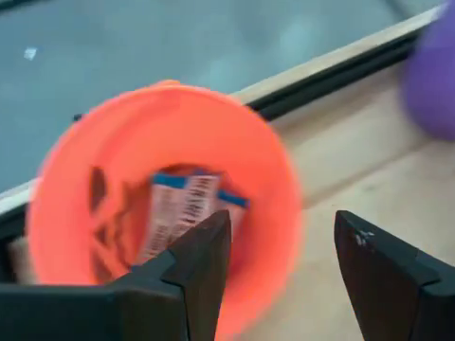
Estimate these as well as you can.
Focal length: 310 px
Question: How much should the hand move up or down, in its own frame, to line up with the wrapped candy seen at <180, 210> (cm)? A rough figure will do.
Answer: 6 centimeters down.

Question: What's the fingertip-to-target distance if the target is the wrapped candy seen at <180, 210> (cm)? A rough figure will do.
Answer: 17 centimeters.

